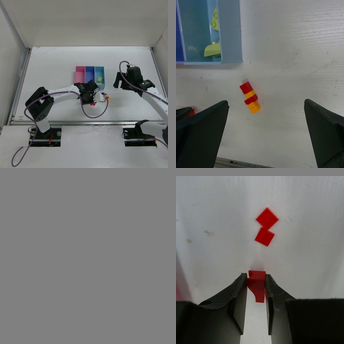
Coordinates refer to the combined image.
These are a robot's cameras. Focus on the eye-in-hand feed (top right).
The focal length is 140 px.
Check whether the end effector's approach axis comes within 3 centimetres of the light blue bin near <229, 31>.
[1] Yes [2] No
[2]
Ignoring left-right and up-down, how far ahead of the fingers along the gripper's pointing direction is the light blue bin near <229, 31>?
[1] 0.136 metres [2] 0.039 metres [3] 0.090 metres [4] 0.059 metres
[1]
